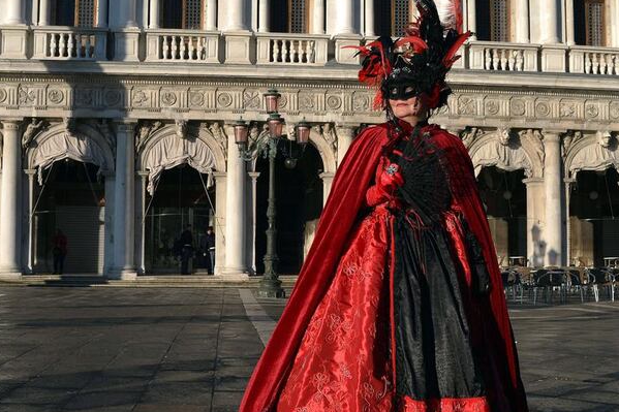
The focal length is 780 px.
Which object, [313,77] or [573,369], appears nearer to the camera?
[573,369]

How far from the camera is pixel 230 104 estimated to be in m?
19.3

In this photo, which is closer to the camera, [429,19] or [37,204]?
[429,19]

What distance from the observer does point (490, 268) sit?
10.5 ft

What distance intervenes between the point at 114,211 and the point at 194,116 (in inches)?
121

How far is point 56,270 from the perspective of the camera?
67.0ft

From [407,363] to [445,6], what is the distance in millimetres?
1861

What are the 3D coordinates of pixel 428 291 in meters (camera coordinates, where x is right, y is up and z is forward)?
(0.46, -0.33, 3.05)

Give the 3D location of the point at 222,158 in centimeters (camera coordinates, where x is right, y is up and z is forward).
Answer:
(-217, 119, 1944)

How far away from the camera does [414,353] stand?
294 centimetres

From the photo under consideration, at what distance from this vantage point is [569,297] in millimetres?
17805

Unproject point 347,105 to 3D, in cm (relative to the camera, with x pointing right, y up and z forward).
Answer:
(95, 251, 1966)

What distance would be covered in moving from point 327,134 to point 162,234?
568 cm

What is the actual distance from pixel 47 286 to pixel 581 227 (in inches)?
599

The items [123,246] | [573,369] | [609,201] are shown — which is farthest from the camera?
[609,201]

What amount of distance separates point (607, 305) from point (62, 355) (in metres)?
11.5

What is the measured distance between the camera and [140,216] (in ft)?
63.0

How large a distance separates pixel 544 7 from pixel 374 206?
20007mm

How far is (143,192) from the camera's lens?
19.3m

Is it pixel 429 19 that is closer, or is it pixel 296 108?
pixel 429 19

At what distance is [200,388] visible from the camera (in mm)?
5132

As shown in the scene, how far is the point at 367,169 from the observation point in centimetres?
336

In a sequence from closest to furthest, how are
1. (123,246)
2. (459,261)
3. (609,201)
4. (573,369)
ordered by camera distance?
1. (459,261)
2. (573,369)
3. (123,246)
4. (609,201)
